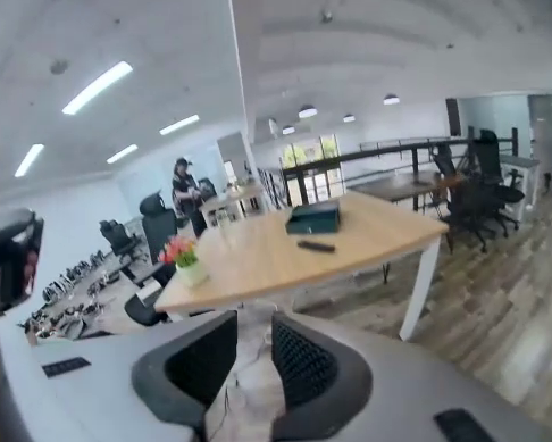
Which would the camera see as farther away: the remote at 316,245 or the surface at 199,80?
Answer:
The surface at 199,80.
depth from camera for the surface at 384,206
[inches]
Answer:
35.2 inches.
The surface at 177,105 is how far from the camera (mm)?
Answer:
3955 millimetres.
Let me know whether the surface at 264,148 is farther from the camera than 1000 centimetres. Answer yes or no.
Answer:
No.
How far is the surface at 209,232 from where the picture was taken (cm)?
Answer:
118.0 centimetres.
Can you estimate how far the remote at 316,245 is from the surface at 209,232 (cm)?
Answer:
82.8 centimetres.
